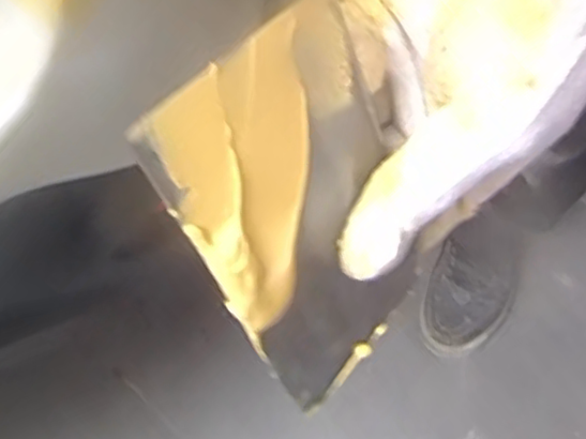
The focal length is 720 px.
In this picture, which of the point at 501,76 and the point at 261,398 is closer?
the point at 501,76

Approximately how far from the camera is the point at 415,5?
23.4 cm

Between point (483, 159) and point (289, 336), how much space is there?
0.086 m

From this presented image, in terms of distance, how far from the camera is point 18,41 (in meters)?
0.356

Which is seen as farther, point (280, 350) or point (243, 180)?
point (280, 350)

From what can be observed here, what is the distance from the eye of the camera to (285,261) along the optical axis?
0.222 metres

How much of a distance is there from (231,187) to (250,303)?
0.037 meters

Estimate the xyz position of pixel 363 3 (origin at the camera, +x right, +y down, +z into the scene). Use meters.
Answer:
(0.025, -0.076, 0.249)

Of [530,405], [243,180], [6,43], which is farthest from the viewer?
[530,405]

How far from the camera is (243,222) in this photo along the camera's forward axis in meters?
0.208

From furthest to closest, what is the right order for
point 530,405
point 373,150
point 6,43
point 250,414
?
point 530,405 → point 250,414 → point 6,43 → point 373,150

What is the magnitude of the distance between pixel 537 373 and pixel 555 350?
0.048 meters

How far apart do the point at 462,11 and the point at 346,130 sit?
0.049 metres

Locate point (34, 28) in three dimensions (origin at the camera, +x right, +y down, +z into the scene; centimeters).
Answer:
(-12.5, -9.3, 34.6)

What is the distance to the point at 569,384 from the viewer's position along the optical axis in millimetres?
1029

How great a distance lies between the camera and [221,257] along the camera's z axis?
0.205 meters

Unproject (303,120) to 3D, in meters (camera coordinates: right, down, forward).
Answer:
(0.003, -0.029, 0.212)

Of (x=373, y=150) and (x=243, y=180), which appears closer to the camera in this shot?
(x=243, y=180)

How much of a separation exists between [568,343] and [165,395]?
60.5cm

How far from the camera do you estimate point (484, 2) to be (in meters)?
0.206

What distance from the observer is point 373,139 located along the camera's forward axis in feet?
0.774

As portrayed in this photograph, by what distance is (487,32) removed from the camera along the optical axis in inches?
8.08

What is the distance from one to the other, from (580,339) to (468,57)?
0.981 meters
